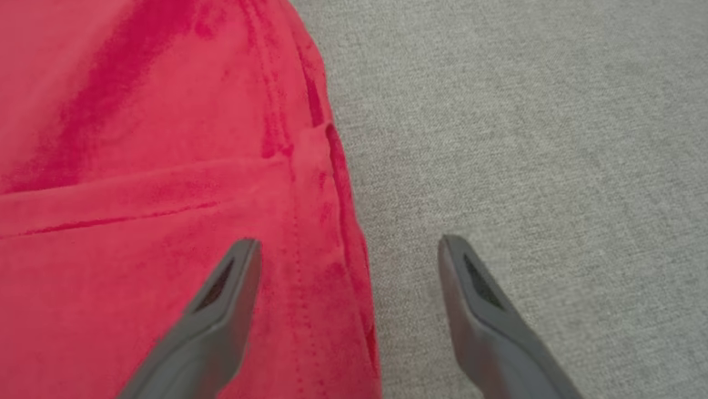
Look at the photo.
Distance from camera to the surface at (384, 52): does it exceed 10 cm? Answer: Yep
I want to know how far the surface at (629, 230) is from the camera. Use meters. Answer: 0.15 m
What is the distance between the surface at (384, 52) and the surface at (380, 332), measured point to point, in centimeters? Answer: 12 cm
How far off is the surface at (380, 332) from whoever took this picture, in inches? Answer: 5 in
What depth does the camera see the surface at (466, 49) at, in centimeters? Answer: 20 cm
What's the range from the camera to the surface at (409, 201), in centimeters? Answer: 16 cm
